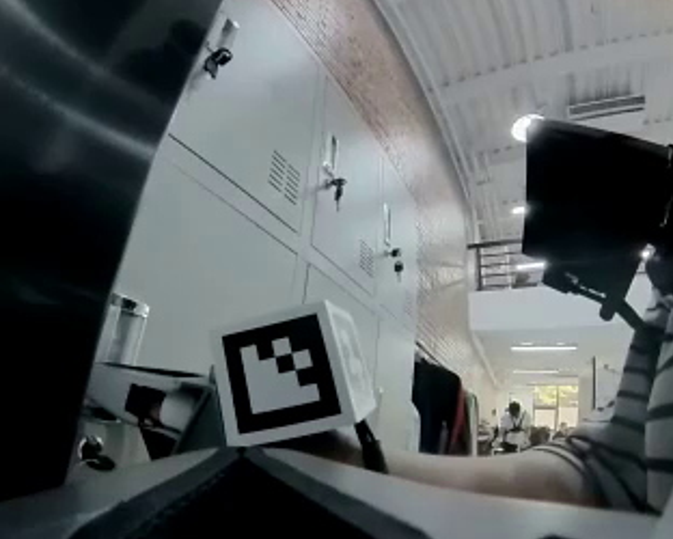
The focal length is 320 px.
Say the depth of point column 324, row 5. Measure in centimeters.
207.3
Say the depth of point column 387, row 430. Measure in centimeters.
72.4
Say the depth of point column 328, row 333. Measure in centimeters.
15.8
